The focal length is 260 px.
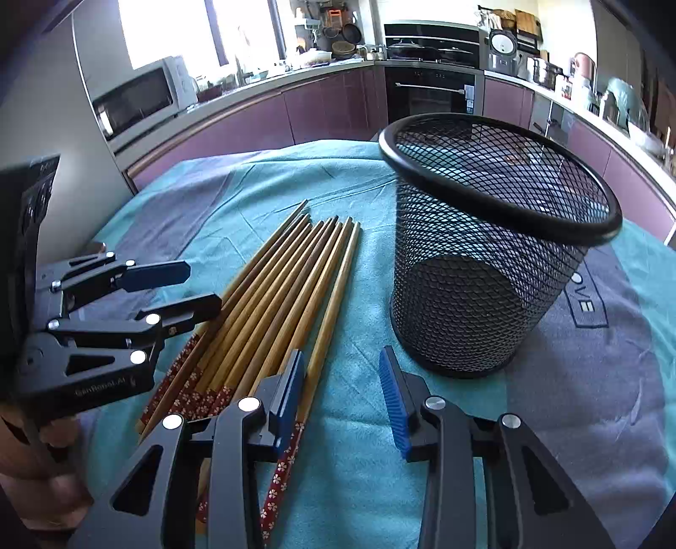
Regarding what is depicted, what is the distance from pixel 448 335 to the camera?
0.316 ft

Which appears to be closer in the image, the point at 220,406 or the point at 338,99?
the point at 220,406

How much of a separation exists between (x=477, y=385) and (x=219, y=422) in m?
0.11

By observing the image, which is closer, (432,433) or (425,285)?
(432,433)

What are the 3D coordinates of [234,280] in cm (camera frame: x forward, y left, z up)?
(16.9, 7.2, 0.9)

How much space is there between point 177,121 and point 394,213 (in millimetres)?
675

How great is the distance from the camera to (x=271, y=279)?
16.5 cm

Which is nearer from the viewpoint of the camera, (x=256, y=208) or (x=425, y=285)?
(x=425, y=285)

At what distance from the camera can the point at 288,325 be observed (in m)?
0.14

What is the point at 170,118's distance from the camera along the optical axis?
583 mm

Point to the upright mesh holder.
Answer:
[486, 262]

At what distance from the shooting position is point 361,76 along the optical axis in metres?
1.44

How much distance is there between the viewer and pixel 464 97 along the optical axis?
144.3 cm

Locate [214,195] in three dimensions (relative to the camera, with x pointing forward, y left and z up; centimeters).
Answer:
(25.5, 14.1, 11.0)

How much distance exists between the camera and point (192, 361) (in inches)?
5.07

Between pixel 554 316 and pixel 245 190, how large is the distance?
0.29m

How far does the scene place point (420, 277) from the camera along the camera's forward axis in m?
0.09

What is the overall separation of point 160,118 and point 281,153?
2.298ft
